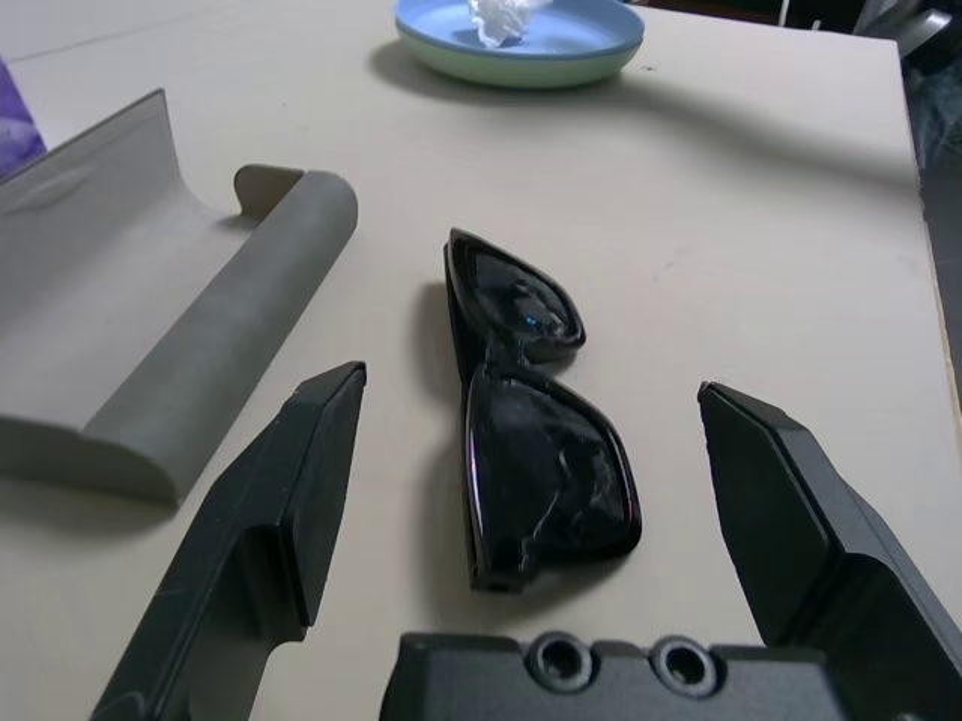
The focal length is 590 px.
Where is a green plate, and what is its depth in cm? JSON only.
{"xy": [520, 68], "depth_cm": 40.6}
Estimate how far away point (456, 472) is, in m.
0.185
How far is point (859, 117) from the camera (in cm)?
40.2
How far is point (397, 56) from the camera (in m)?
0.473
